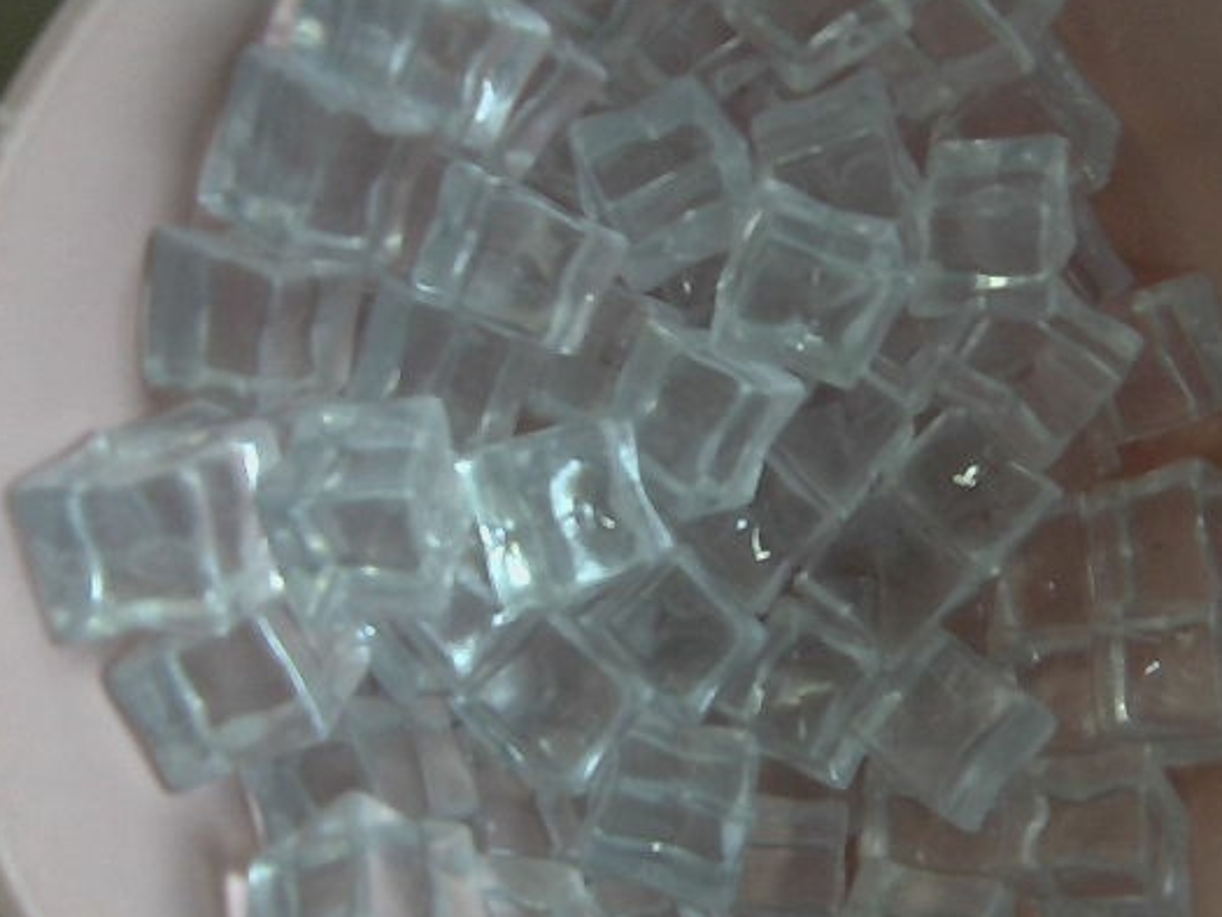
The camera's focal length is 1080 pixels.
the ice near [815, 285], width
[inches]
1.1 in
